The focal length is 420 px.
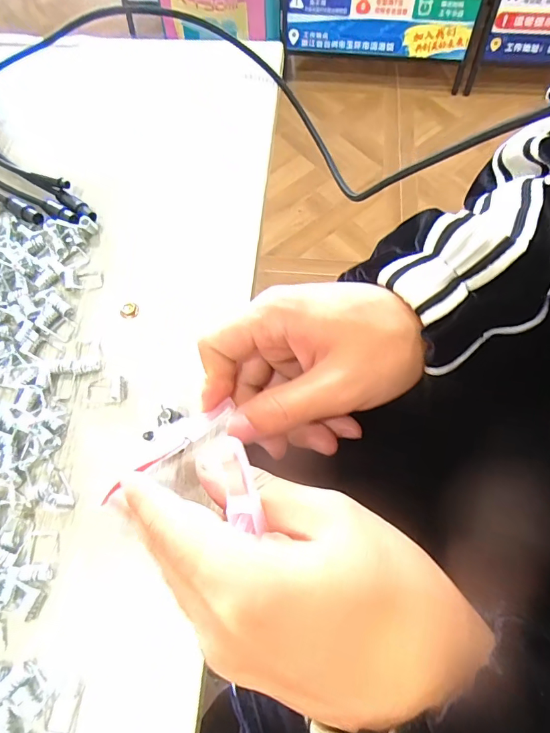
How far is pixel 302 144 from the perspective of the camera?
133.0 centimetres

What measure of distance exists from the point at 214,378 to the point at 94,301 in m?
0.119

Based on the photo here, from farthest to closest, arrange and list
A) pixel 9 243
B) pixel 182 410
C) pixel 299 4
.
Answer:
pixel 299 4, pixel 9 243, pixel 182 410

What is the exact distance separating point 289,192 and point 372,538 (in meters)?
1.289

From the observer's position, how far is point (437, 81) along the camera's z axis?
53.05 inches

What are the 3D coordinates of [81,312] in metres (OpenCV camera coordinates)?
(-0.123, -0.034, 0.264)

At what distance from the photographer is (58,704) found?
18.6cm

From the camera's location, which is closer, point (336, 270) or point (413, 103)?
point (336, 270)

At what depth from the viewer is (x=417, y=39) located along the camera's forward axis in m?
1.253

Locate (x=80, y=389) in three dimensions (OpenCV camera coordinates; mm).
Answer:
(-114, 14, 244)

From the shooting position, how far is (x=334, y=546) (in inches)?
5.30

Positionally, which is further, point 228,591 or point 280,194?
point 280,194

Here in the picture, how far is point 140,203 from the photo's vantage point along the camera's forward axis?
11.81 inches

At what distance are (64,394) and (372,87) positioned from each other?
1.533 metres

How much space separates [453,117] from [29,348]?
1491 mm

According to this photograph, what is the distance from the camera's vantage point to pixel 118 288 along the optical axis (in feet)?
0.886

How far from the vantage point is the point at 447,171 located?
118.6 centimetres

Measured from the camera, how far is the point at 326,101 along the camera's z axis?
1.317 meters

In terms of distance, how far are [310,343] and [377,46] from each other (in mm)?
1512

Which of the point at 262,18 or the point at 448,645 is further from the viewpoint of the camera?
the point at 262,18

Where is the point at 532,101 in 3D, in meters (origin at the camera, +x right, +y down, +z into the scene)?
(0.827, -0.850, 1.337)

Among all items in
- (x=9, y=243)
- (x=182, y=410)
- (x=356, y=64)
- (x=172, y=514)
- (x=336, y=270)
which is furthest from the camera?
(x=356, y=64)

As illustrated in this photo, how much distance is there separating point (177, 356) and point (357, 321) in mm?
120
